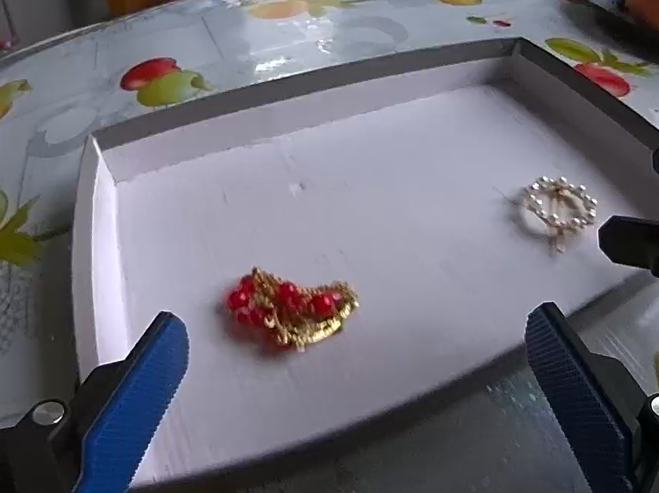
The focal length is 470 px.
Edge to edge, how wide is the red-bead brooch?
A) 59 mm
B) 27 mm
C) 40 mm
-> B
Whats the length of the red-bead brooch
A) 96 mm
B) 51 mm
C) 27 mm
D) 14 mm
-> B
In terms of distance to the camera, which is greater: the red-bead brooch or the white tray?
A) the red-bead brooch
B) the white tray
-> B
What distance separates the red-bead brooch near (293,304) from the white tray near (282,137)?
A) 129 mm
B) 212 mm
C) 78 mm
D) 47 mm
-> A
